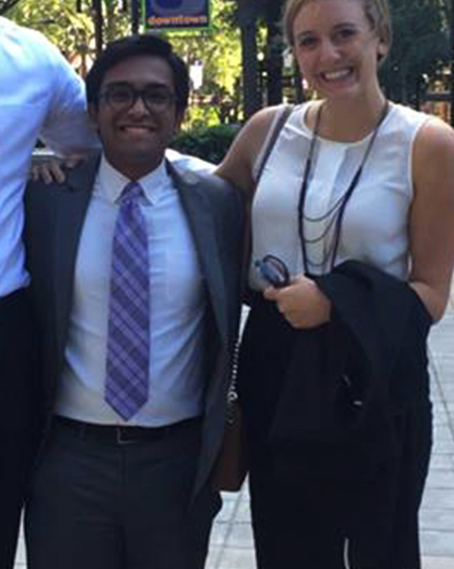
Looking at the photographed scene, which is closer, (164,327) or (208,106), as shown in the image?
(164,327)

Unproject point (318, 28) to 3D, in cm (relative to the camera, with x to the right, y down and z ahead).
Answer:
(18, -51, 291)

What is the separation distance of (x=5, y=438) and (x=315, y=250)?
739 mm

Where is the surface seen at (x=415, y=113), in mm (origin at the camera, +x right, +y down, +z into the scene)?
(380, -343, 2944)

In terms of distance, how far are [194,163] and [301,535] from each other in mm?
838

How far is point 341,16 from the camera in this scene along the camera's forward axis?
2.91 meters

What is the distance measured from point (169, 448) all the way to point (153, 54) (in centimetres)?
82

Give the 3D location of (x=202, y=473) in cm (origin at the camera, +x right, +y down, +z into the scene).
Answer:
(-5, 39, 292)

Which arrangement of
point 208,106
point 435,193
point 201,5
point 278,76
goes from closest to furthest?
point 435,193 → point 201,5 → point 278,76 → point 208,106

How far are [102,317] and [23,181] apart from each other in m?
0.33

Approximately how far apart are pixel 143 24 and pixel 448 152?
1701cm

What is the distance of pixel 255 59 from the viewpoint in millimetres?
35738

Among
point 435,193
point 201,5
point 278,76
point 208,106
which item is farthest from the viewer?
point 208,106

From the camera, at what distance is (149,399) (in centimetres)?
291

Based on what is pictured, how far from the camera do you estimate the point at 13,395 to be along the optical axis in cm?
286

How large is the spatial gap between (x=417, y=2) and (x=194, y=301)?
2093cm

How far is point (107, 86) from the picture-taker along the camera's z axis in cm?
293

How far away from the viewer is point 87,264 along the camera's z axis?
2907 millimetres

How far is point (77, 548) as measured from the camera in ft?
9.62

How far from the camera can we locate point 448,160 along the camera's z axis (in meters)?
2.87

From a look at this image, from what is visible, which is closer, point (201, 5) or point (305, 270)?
point (305, 270)

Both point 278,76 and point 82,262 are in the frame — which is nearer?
point 82,262

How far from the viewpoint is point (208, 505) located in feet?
9.89
